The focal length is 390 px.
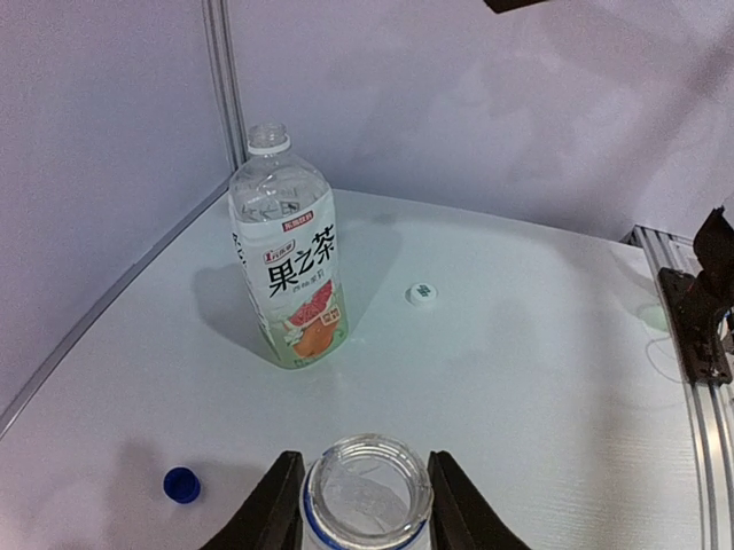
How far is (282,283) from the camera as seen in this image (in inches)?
11.47

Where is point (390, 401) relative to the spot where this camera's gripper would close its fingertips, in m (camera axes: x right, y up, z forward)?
(0.024, -0.068, 0.247)

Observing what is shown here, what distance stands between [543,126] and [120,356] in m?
0.638

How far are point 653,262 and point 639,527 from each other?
1.320 ft

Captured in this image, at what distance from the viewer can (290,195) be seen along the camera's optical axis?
267 millimetres

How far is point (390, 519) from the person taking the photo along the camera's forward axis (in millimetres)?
79

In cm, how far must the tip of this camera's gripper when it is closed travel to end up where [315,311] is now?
24.2

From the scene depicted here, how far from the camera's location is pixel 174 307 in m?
0.434

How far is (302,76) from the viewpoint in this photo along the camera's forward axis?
0.581 meters

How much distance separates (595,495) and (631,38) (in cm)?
55.0

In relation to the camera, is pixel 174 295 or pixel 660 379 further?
pixel 174 295

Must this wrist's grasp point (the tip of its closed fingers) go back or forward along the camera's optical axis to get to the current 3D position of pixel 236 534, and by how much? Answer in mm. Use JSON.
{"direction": "back", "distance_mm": 37}

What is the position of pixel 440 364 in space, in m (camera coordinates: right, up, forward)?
(0.075, -0.094, 0.368)

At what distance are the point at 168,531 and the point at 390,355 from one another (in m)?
0.265

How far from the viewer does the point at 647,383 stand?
0.331 meters

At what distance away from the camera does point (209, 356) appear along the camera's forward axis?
1.242 ft

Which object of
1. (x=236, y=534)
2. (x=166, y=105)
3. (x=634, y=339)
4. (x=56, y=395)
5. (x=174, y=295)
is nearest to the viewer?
(x=236, y=534)

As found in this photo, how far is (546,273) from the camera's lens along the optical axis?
46.5cm

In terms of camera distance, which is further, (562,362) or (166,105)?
(166,105)

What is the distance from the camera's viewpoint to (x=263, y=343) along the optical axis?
394 mm

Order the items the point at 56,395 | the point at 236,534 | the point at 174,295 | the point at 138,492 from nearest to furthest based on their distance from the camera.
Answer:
the point at 236,534
the point at 138,492
the point at 56,395
the point at 174,295

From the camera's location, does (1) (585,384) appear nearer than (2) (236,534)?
No

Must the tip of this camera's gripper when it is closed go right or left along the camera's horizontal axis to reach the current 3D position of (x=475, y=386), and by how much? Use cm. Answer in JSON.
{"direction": "right", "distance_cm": 10.5}

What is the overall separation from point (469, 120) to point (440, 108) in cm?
4.7

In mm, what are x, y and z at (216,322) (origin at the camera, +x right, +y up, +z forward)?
(-167, -61, 415)

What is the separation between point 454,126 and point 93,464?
2.075 feet

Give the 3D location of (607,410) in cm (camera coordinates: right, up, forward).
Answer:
(23.8, -13.9, 31.3)
